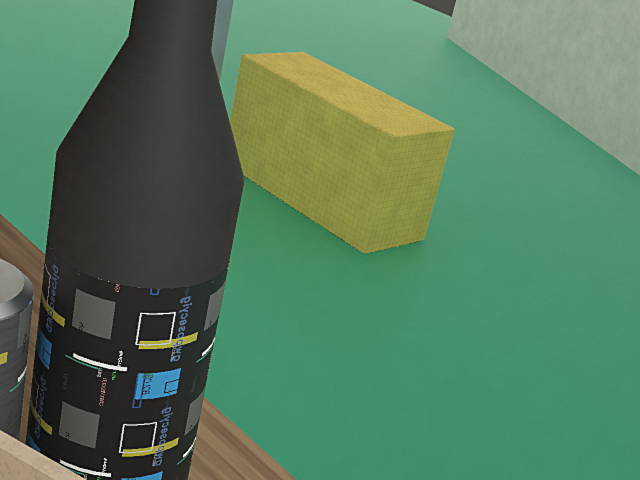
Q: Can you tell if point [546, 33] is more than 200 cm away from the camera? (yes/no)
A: yes
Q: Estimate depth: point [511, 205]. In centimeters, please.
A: 337.3 cm
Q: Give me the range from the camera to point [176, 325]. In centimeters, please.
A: 41.7 cm
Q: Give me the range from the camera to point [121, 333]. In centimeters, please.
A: 41.0 cm
